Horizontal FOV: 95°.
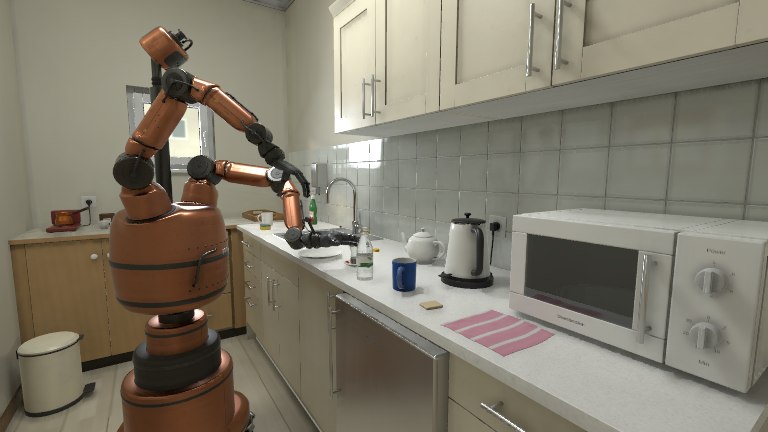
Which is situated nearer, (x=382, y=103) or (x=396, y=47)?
(x=396, y=47)

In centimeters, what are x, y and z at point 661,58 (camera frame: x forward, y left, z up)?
(68.3, -53.7, 30.5)

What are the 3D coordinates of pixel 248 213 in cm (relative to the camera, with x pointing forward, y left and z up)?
(314.8, 121.0, 2.2)

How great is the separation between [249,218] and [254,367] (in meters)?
1.177

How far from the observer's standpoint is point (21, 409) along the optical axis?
193.3cm

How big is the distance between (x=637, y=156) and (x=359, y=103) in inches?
43.72

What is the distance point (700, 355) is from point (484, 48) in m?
0.887

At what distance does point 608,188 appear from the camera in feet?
3.524

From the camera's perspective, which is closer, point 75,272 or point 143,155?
point 143,155

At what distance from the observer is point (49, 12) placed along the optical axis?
94.87 inches

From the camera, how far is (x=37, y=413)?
1865 mm

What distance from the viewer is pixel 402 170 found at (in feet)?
6.315

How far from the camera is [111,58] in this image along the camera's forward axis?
2.615 m

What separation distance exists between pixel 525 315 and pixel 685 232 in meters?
0.417

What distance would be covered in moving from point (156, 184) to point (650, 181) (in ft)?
5.096

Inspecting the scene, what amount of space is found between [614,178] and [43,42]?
347.4cm

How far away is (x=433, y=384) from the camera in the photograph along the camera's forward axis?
86.0 cm

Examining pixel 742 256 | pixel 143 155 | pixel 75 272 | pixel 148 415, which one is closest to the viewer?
pixel 742 256

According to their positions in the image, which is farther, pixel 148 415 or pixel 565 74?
pixel 148 415

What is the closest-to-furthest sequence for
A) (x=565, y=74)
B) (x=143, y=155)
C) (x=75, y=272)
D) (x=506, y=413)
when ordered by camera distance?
(x=506, y=413), (x=565, y=74), (x=143, y=155), (x=75, y=272)

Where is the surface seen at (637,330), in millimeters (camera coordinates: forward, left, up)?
(666, -479, -216)

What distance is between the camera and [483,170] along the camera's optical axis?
4.809 ft

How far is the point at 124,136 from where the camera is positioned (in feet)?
8.864
